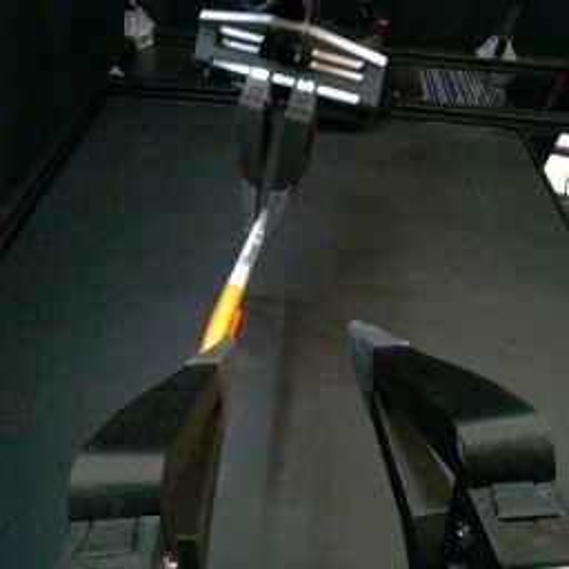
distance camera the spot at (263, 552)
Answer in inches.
10.8 inches
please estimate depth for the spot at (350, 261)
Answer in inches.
17.0 inches
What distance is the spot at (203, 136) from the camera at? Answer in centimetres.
56.3 centimetres
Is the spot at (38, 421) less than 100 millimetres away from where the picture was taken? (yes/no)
No
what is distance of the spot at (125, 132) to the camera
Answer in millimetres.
567 millimetres
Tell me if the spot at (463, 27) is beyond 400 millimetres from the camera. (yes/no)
Yes
